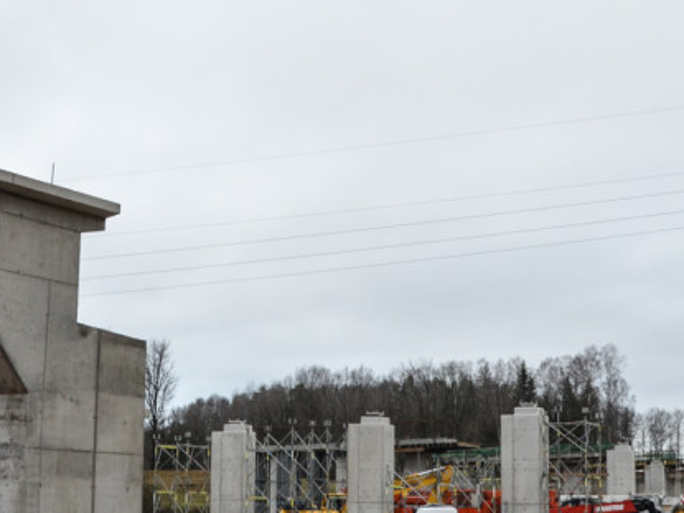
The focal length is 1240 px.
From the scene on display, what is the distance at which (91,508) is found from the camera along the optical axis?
16.7m

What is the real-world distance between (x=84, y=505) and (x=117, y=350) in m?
2.22

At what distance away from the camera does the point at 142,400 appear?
58.4ft

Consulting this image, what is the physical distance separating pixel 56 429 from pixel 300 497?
1390 inches

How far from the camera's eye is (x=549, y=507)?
30.9 metres

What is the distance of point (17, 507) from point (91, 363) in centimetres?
222

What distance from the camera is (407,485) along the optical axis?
39.0 metres

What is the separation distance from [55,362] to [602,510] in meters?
17.1

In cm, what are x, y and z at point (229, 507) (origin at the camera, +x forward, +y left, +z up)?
(3184, 291, -647)

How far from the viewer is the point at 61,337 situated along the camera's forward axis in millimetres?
16741

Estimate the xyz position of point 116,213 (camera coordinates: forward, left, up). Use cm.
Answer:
(1758, 324, 61)

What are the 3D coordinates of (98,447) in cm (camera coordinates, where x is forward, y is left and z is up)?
(1688, 336, -263)

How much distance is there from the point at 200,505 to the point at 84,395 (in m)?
36.0

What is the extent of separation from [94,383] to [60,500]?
1.68m

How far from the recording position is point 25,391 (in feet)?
52.9

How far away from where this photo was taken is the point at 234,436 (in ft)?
107

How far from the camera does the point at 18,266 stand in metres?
16.4

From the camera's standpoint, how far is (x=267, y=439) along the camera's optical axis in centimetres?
3892
